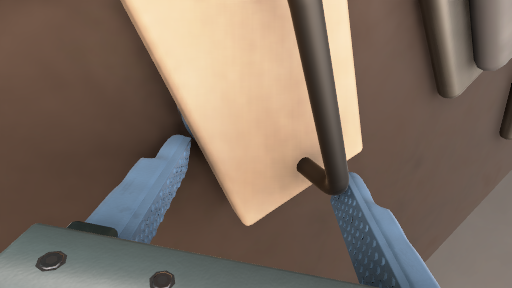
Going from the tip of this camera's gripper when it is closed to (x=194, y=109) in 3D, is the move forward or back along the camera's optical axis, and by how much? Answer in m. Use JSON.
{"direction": "back", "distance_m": 0.035}

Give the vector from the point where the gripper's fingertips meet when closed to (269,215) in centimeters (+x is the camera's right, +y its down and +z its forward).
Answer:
(0.6, 3.8, 5.6)

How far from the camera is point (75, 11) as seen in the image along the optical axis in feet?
0.35

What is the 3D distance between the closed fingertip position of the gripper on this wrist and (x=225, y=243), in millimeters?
76

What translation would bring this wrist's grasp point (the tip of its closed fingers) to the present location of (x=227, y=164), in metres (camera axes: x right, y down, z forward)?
(-0.018, -0.004, -0.016)

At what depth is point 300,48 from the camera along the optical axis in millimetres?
93

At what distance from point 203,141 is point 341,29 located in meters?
0.08

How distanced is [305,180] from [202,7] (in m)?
0.11

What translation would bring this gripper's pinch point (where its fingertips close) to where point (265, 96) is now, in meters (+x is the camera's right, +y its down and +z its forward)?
(0.000, -0.036, -0.022)

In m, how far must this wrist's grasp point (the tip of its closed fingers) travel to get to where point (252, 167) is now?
0.01

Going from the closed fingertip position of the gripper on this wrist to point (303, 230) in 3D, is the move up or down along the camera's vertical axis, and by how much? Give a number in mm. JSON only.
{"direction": "down", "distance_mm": 57}

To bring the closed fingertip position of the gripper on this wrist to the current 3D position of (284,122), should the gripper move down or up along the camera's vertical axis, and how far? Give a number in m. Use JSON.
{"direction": "up", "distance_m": 0.025}

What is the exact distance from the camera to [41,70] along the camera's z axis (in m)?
0.11

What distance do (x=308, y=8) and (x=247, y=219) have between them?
0.11 meters

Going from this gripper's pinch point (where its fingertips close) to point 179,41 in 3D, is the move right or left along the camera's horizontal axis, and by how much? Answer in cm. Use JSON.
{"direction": "left", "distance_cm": 3.2}

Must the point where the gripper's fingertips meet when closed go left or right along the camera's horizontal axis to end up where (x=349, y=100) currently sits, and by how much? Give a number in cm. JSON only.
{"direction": "right", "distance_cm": 4.7}

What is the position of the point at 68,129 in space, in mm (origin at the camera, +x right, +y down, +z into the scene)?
(-81, -6, 123)

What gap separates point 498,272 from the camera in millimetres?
1284

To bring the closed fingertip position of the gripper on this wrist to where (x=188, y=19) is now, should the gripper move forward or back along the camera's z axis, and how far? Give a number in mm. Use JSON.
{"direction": "back", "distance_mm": 51}

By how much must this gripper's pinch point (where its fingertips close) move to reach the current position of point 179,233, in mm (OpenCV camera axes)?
(-51, 41, 24)
